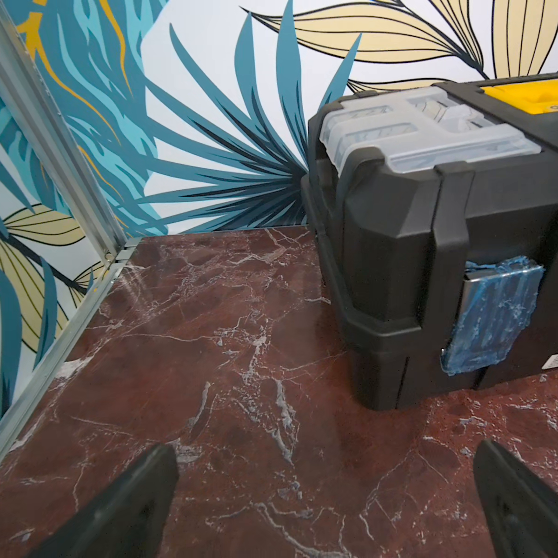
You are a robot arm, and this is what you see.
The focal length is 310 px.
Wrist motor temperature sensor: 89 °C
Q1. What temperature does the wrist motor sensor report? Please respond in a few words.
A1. 89 °C

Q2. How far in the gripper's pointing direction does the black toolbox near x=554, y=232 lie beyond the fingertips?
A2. 9.0 centimeters

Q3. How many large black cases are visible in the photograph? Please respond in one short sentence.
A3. There is one large black case visible.

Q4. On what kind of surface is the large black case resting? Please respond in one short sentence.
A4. The case is resting on a reddish-brown surface with a white-veined, marble-like pattern.

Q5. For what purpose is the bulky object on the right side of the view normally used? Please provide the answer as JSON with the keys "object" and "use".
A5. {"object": "toolbox", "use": "storing and carrying tools and small parts"}

